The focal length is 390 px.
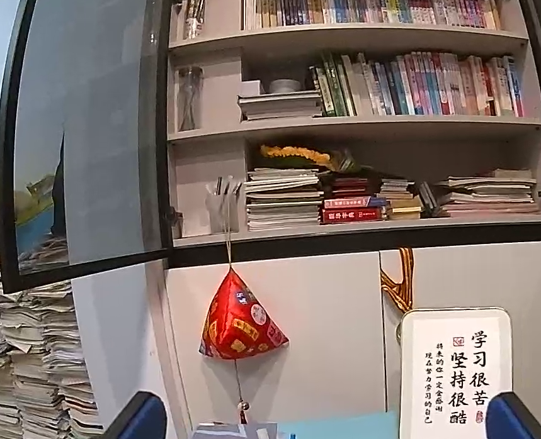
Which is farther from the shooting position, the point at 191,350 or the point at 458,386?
the point at 191,350

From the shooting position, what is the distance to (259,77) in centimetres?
115.1

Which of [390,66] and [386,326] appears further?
[390,66]

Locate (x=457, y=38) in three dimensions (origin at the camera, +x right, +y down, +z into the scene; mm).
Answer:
(500, -543, 927)

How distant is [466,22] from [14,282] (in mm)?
1289

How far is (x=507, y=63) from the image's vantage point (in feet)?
3.161

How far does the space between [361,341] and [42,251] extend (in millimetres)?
705

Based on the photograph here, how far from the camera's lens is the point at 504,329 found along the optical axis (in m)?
0.529

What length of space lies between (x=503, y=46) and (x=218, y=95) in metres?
0.836

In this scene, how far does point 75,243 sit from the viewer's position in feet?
1.982

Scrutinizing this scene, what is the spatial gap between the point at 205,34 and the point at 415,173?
0.742m

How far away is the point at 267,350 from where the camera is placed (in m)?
0.845

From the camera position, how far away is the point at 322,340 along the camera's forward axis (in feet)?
2.847

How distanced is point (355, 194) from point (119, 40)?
71.0cm

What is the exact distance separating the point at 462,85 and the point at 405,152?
275 millimetres

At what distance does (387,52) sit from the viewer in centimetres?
104.3

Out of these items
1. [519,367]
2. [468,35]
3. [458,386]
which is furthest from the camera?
[468,35]

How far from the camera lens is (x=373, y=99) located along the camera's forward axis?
3.359 ft

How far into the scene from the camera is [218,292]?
842 mm

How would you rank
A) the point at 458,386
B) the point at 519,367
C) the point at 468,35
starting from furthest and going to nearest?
the point at 468,35, the point at 519,367, the point at 458,386

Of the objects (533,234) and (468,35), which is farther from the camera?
(468,35)

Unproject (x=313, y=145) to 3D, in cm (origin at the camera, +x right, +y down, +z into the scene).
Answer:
(11.7, -21.0, 107.2)

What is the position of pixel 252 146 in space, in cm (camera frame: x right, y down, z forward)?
(-5.1, -20.2, 105.1)
